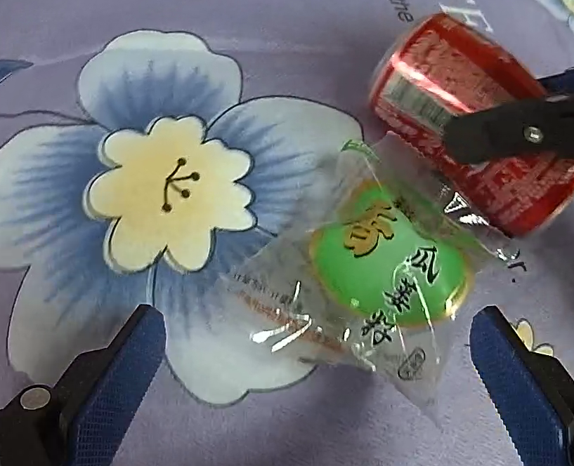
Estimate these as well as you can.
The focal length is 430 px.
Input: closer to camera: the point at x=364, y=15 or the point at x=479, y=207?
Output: the point at x=479, y=207
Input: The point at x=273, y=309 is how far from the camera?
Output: 13.8 cm
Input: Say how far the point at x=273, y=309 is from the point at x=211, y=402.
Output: 4.0 cm
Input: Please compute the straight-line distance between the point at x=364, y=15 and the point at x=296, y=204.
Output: 14.0 cm
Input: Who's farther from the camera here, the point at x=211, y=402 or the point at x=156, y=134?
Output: the point at x=156, y=134
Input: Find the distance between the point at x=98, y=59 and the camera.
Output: 18.6 cm
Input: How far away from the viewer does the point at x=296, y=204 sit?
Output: 17.2 cm
